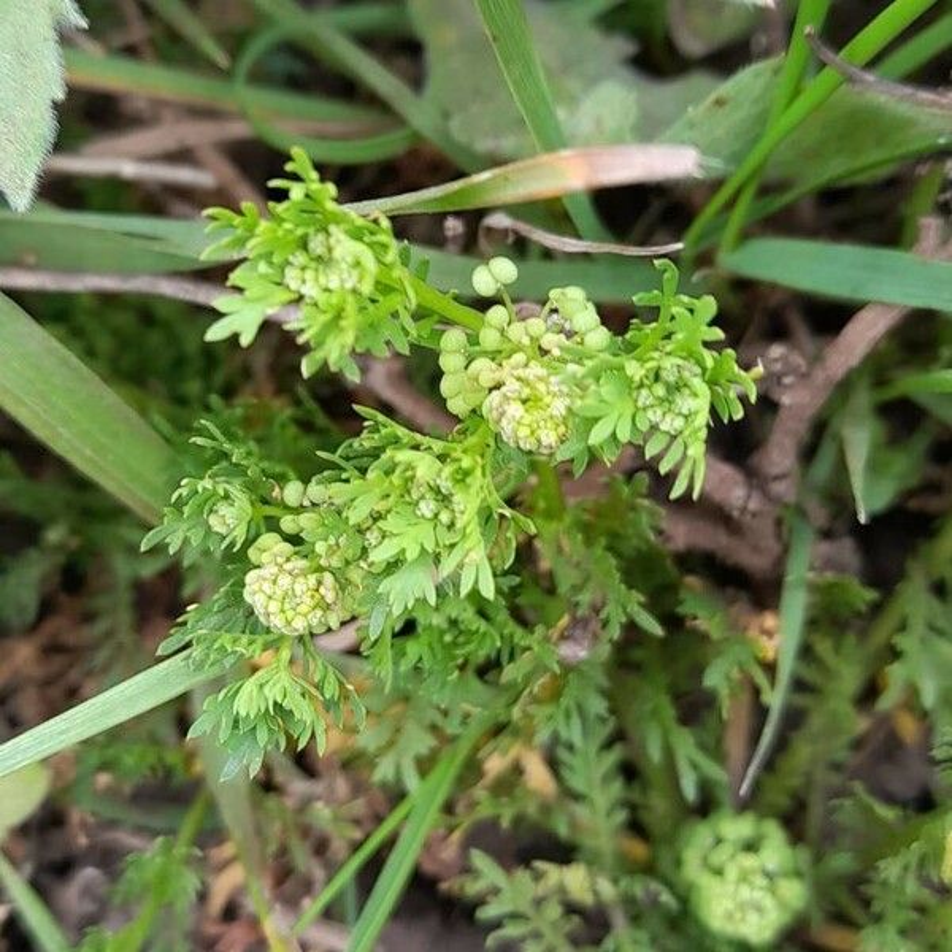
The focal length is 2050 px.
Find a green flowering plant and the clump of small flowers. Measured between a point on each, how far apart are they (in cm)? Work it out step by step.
Green flowering plant: pixel (418, 484), depth ~ 11.2 cm
Clump of small flowers: pixel (595, 375), depth ~ 11.0 cm
Offset across the image ~ 1.1 cm
Depth offset = 11.2 - 11.0 = 0.2 cm
Total distance = sqrt(offset across the image**2 + depth offset**2) = sqrt(1.1**2 + 0.2**2) = 1.1 cm
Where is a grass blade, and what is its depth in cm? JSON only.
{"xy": [546, 180], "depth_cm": 13.5}
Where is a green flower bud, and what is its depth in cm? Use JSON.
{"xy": [743, 878], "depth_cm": 13.9}
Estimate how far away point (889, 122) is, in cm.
13.9
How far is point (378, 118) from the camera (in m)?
0.168
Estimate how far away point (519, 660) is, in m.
0.133
